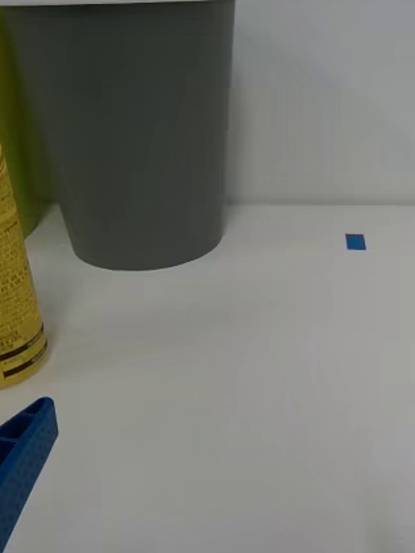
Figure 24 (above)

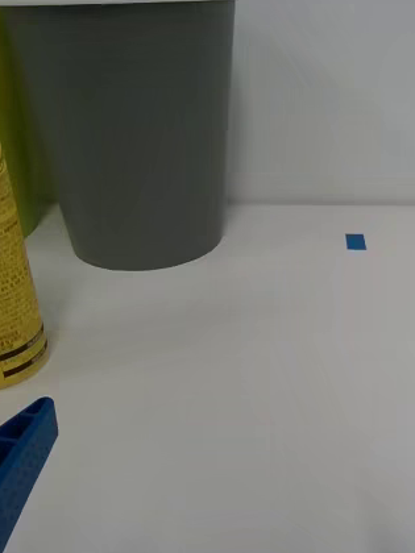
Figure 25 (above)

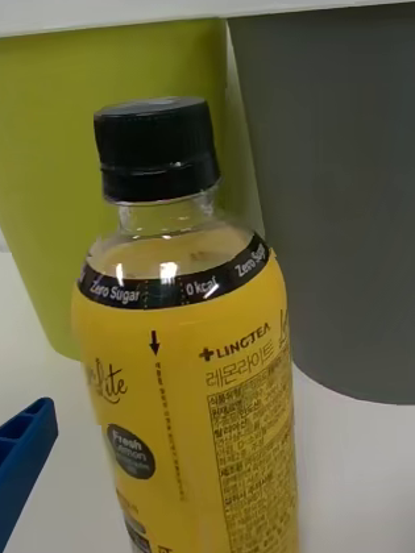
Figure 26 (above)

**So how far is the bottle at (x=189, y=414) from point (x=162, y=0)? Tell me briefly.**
It comes to 0.393 m.

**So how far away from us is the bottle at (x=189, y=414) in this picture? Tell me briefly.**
About 0.135 m from the camera.

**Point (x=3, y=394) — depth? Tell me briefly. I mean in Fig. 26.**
Somewhere near 0.375 m.

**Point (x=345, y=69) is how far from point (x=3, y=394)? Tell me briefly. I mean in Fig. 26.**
Estimated: 0.308 m.

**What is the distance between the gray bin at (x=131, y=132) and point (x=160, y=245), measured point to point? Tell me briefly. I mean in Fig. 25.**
approx 0.109 m

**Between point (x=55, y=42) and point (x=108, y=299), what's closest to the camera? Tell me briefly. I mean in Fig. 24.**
Looks like point (x=55, y=42).

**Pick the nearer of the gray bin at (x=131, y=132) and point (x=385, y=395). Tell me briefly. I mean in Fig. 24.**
Point (x=385, y=395) is nearer the lens.

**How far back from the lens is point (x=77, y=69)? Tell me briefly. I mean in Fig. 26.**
Estimated at 0.281 m.

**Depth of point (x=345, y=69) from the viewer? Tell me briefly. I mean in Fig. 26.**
0.223 m, roughly.

